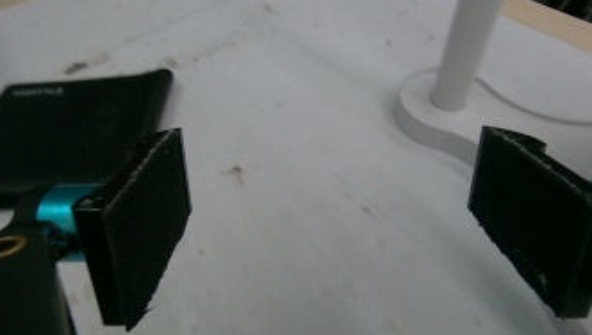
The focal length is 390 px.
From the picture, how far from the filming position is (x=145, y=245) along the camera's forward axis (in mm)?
86

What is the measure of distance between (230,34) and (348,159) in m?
0.158

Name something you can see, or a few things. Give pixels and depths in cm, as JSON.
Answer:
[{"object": "wallet", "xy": [47, 143], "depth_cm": 21.9}]

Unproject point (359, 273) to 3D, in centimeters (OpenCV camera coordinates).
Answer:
(2.8, 4.8, 17.3)

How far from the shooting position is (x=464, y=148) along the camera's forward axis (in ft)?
0.679

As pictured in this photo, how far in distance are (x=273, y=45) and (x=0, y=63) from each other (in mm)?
213

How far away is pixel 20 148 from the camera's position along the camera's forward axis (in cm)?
21.8

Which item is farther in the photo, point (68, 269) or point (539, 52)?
point (539, 52)

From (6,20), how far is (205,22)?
18.5cm

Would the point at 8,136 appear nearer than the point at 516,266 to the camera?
No

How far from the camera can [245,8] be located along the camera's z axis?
333 mm

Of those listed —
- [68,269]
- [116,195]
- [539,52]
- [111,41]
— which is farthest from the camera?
[111,41]

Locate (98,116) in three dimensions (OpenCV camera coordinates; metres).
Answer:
(-0.117, -0.030, 0.232)

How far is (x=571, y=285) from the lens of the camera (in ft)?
0.247

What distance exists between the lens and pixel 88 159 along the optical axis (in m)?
0.209

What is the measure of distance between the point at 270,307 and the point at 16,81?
25.9 cm

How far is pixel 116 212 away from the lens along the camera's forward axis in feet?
0.247

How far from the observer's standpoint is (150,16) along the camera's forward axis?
33.4cm
